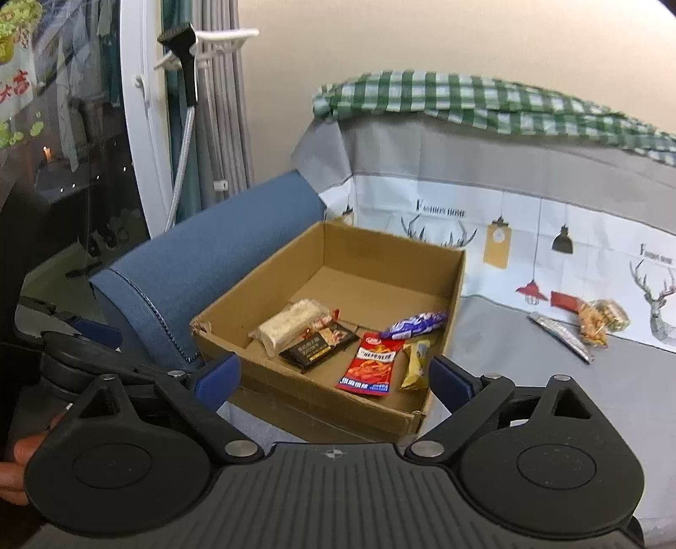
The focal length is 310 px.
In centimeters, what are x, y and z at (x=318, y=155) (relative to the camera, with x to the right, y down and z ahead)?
(-4.4, -32.8, 76.9)

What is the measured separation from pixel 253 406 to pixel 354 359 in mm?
149

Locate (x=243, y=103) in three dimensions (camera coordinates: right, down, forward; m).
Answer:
(-0.343, -0.670, 1.015)

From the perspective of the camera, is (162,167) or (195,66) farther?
(162,167)

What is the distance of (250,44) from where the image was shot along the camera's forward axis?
89.4 centimetres

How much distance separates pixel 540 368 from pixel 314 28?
1.11 m

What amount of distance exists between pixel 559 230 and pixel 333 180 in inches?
21.96

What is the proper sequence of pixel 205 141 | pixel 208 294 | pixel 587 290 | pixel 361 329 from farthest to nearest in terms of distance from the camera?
pixel 205 141, pixel 587 290, pixel 361 329, pixel 208 294

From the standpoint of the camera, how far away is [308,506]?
0.138 ft

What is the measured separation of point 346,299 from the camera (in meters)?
0.55

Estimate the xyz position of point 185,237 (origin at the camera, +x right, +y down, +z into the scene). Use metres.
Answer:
(-0.247, -0.074, 0.478)

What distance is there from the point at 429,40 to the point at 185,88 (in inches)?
27.69

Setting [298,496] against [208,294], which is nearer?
[298,496]

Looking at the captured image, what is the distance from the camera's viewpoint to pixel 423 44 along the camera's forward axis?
0.69 metres

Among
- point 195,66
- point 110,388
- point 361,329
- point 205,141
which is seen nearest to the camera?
point 110,388

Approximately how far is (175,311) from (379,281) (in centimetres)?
36.5

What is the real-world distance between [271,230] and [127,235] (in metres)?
1.12

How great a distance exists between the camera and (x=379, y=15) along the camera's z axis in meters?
0.69

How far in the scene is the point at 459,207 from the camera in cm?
70.4

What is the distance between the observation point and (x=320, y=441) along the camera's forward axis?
33.9cm

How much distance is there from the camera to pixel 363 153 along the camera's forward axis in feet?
2.47

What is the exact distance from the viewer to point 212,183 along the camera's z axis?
933 millimetres

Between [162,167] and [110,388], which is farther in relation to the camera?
[162,167]
